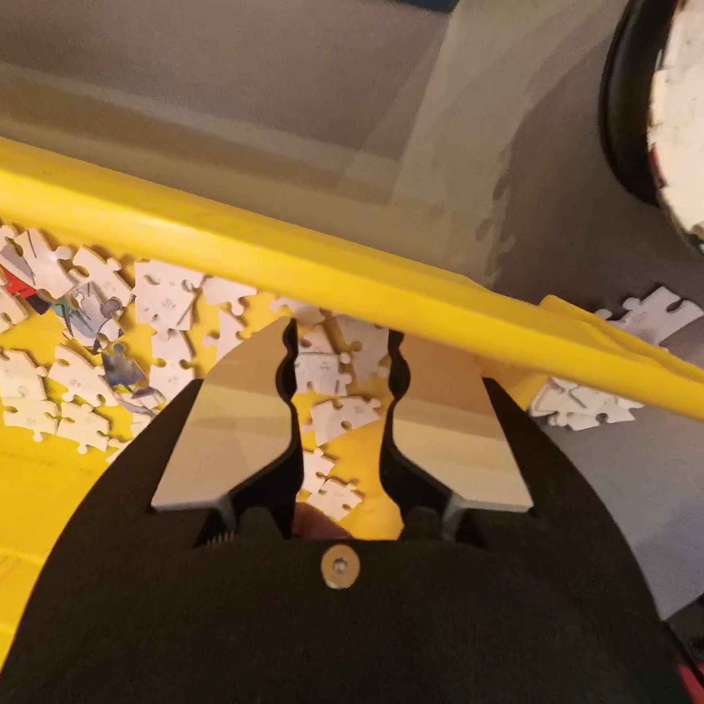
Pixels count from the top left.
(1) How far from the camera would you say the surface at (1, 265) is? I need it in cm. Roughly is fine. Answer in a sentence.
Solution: The z-distance from the camera to the surface at (1, 265) is 13 centimeters.
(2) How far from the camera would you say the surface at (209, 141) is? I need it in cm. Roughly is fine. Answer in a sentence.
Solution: The z-distance from the camera to the surface at (209, 141) is 11 centimeters.
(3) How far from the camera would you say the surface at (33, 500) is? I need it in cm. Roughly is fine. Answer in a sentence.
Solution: The z-distance from the camera to the surface at (33, 500) is 19 centimeters.
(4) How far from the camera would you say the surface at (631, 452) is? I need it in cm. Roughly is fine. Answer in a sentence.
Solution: The z-distance from the camera to the surface at (631, 452) is 18 centimeters.
